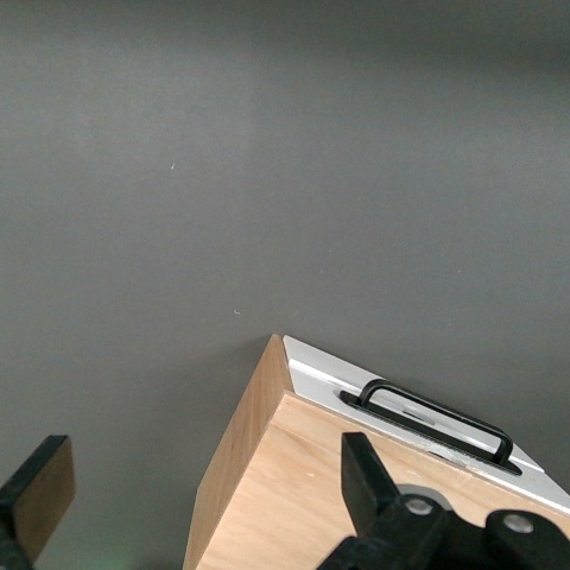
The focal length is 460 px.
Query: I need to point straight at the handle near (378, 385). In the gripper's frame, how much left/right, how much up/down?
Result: right by 5.9 in / down by 2.3 in
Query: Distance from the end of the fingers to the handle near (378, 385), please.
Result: approx. 13.0 in
